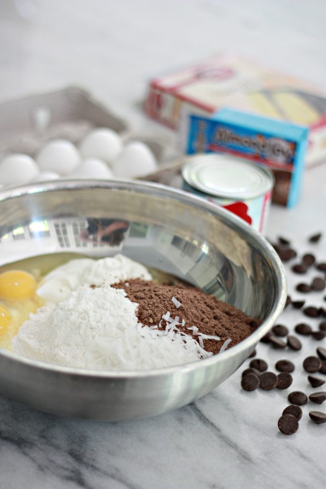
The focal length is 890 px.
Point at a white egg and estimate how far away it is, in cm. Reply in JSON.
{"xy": [135, 161], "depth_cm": 86.4}
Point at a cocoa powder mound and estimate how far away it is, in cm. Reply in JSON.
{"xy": [189, 311], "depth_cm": 64.4}
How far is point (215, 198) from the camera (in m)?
0.75
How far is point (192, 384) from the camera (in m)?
0.59
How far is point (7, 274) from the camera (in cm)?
71.3
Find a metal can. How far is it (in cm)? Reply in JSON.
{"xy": [231, 185], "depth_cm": 77.0}
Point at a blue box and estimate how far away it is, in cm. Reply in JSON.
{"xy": [255, 146], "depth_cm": 87.4}
